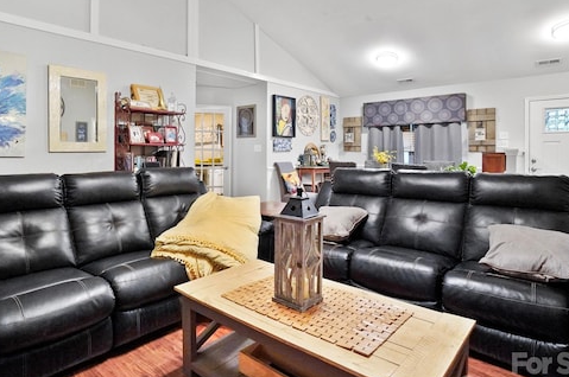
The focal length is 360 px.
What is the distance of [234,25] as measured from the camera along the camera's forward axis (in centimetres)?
531

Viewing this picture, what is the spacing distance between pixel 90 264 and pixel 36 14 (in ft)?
8.81

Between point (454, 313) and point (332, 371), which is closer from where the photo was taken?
point (332, 371)

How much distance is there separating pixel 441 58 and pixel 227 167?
395cm

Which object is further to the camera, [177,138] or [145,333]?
[177,138]

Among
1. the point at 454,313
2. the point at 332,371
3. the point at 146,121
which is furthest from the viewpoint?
the point at 146,121

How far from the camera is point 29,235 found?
2103mm

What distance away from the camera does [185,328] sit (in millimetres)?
1779

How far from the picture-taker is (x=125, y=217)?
255cm

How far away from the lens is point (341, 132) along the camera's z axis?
7766 millimetres

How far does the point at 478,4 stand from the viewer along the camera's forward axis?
173 inches

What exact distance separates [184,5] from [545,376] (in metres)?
4.99

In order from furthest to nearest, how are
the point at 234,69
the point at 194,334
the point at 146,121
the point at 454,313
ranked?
the point at 234,69
the point at 146,121
the point at 454,313
the point at 194,334

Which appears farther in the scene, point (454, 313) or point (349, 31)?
point (349, 31)

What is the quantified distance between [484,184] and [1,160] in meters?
4.04

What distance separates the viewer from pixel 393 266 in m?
2.38

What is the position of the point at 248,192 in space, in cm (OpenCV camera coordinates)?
(-66, 6, 650)

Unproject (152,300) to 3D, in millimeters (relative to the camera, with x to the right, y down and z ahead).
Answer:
(-780, 656, 2101)

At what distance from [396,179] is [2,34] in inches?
147

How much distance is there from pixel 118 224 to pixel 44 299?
870mm

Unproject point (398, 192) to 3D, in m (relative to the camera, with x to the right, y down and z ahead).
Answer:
(0.90, 0.03, 2.98)

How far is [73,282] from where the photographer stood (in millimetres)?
1850

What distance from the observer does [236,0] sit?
519cm
